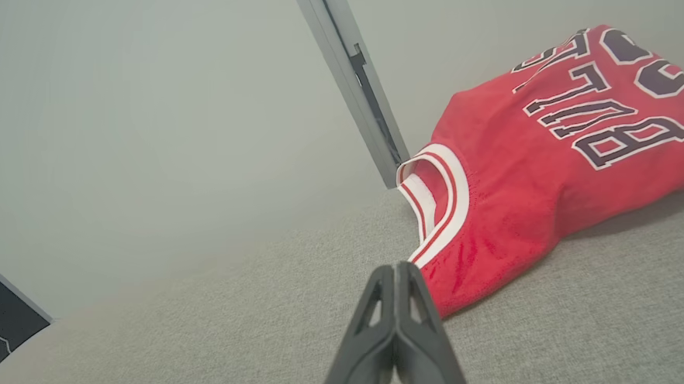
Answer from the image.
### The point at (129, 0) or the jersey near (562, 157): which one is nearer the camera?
the jersey near (562, 157)

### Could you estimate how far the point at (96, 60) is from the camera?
approx. 70.6 cm

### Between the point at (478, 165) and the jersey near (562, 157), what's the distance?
approx. 5.7 cm

